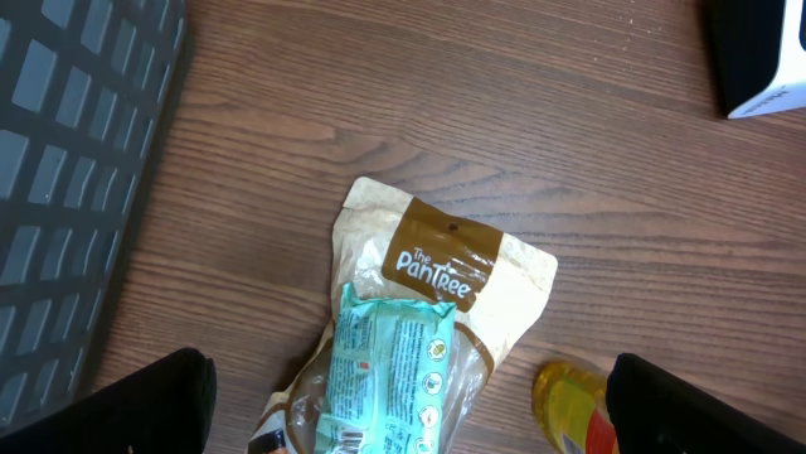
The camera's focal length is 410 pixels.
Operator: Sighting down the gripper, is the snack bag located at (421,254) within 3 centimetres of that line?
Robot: No.
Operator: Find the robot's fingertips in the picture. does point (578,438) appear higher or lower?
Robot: Lower.
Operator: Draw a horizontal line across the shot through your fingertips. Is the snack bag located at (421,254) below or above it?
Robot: Above.
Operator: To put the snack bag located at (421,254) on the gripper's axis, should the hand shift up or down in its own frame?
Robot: Down.
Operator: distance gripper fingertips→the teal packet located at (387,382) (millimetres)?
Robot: 157 millimetres.
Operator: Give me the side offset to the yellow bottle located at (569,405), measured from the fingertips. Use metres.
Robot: Right by 0.104 metres.
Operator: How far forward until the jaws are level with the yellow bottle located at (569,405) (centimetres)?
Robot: 11.0 centimetres.
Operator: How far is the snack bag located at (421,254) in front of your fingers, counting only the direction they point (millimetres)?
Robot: 164 millimetres.
